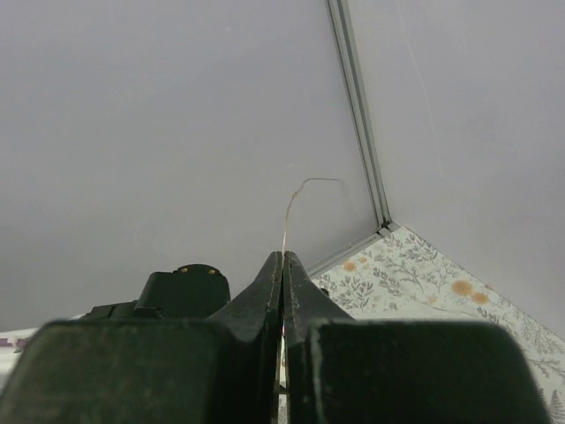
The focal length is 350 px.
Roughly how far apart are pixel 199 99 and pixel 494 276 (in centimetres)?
66.6

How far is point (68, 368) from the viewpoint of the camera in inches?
1.24

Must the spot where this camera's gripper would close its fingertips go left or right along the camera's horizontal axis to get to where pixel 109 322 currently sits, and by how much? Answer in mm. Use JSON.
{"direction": "left", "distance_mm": 16}

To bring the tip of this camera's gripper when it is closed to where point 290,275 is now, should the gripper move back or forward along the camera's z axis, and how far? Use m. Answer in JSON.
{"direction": "back", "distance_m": 0.037}

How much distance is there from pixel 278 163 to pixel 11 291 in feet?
1.991

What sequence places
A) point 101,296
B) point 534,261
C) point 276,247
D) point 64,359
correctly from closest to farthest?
point 64,359 < point 534,261 < point 101,296 < point 276,247

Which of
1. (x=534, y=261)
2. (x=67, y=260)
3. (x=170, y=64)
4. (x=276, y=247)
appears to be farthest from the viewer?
(x=276, y=247)

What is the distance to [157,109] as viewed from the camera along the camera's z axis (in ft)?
2.097

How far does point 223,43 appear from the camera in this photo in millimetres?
630

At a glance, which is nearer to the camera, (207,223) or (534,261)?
(534,261)

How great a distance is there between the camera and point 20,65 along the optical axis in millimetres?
537

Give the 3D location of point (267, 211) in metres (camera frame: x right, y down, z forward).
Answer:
(-0.045, -0.010, 0.831)

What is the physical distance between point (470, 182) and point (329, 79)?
35.5 cm

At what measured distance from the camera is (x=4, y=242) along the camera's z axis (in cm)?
64.2

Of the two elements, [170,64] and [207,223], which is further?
[207,223]

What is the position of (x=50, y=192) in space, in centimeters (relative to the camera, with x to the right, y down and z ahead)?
(-43.4, -4.4, 63.2)

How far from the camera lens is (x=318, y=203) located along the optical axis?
880 millimetres

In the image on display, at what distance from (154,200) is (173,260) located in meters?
0.156

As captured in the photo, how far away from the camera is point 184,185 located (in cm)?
72.5

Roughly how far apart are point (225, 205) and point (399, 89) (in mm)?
430

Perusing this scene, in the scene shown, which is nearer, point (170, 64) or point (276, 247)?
point (170, 64)

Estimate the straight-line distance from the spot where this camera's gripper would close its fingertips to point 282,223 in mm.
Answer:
717

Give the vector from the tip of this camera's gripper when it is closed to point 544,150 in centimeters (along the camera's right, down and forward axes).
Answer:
(33.3, -10.3, 28.9)

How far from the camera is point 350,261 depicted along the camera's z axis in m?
0.888

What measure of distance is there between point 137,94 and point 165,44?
0.331ft

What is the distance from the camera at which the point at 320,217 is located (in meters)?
0.901

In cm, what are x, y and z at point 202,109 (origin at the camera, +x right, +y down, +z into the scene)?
(-16.1, -20.7, 66.8)
